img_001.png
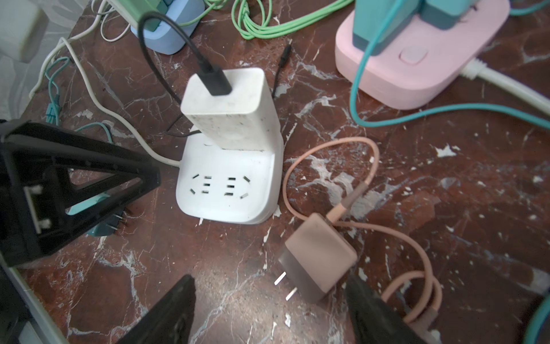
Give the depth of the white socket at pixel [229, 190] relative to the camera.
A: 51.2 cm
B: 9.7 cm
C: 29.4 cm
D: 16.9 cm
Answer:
D
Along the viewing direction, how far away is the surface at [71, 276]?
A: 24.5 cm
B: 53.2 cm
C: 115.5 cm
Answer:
A
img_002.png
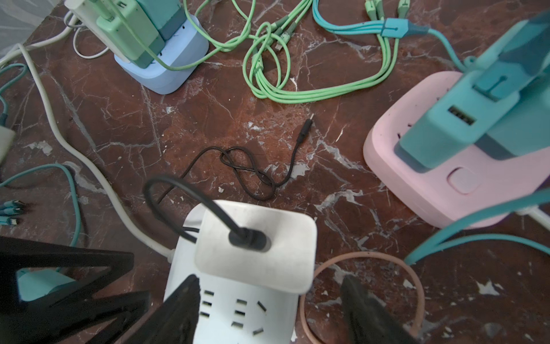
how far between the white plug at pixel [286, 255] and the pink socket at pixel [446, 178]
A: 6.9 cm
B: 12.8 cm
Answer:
B
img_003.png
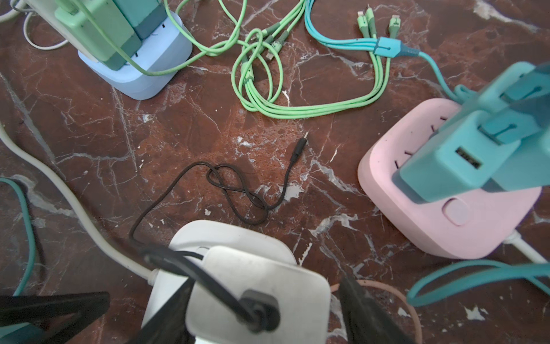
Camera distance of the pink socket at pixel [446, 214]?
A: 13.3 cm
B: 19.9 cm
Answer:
A
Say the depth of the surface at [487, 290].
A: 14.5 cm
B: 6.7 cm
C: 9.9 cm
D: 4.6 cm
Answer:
A
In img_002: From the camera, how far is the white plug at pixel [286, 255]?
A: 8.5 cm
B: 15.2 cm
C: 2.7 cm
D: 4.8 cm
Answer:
A
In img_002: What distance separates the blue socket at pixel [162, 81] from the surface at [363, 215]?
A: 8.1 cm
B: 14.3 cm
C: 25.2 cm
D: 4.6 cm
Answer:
C
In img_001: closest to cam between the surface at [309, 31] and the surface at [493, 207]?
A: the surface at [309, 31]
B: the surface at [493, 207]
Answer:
B
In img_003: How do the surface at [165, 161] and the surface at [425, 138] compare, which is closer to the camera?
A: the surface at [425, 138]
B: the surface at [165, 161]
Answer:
A
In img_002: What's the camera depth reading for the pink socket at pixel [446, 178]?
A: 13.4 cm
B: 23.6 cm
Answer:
A
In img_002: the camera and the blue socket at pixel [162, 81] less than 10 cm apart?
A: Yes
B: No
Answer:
B
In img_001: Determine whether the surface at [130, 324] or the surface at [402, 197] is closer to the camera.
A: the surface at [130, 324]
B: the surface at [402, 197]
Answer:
B
